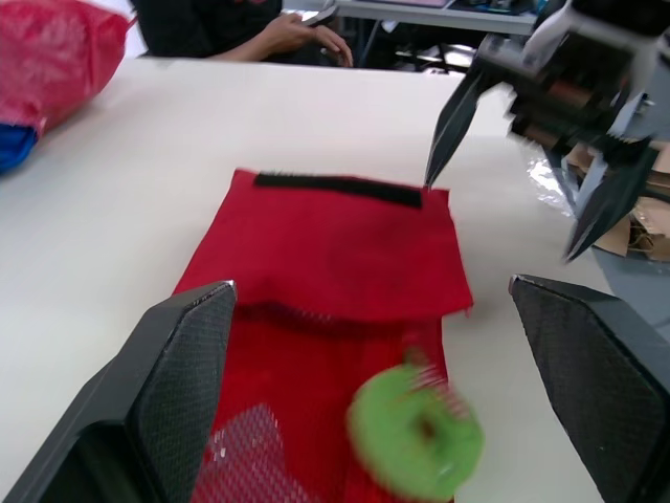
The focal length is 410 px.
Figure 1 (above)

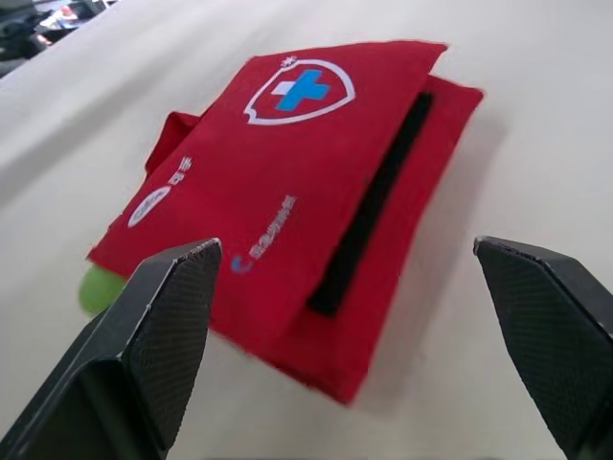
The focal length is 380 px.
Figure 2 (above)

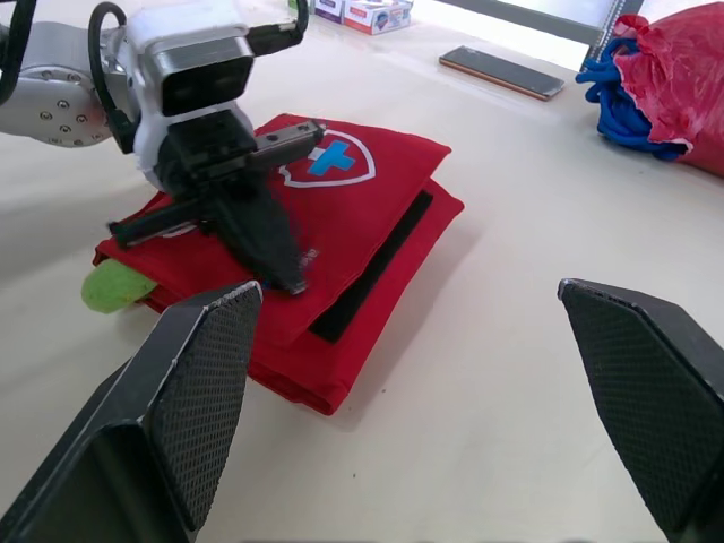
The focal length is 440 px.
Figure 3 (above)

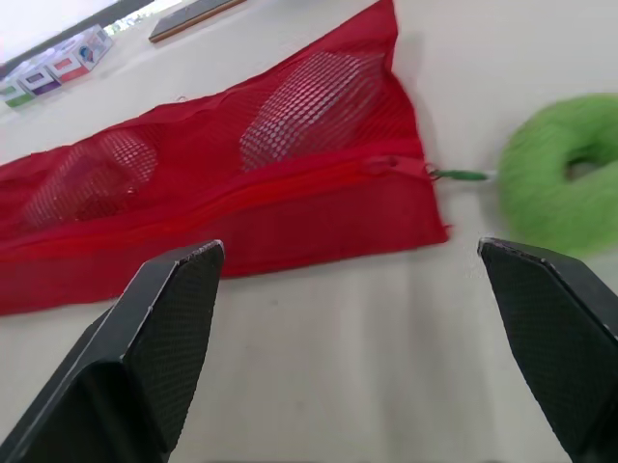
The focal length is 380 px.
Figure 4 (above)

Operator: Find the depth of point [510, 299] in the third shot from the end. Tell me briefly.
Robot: Approximately 85 millimetres.
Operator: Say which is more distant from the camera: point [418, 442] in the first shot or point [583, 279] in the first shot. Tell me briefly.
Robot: Point [583, 279] in the first shot is further.
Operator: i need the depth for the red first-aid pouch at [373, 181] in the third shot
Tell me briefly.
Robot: Roughly 268 millimetres.
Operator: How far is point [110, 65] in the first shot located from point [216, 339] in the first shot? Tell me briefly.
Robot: About 564 millimetres.
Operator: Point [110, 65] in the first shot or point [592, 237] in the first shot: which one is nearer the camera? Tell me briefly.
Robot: Point [592, 237] in the first shot is in front.
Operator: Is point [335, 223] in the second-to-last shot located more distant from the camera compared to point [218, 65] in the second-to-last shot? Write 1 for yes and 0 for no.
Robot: 1
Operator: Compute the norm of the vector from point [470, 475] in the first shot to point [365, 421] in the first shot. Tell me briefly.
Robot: Straight line: 52 millimetres.
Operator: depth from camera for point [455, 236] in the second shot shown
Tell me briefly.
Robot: 183 millimetres or so.
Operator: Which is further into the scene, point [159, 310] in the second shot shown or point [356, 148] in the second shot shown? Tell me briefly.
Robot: I'd go with point [356, 148] in the second shot shown.
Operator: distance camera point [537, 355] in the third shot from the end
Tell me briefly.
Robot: 74 millimetres.
